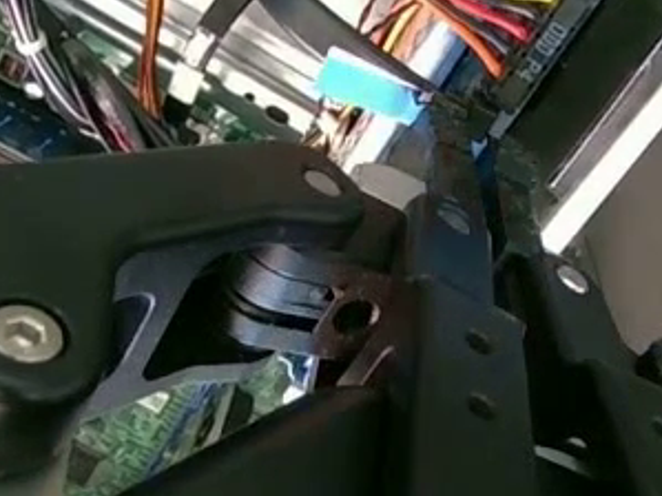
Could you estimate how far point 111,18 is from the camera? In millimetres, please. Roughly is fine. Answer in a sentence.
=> The depth is 310mm.
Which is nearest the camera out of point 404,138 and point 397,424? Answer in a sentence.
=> That's point 397,424.
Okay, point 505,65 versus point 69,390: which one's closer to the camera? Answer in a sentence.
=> Pretty sure it's point 69,390.
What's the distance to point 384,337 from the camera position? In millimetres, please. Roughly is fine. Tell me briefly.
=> Depth: 99mm.
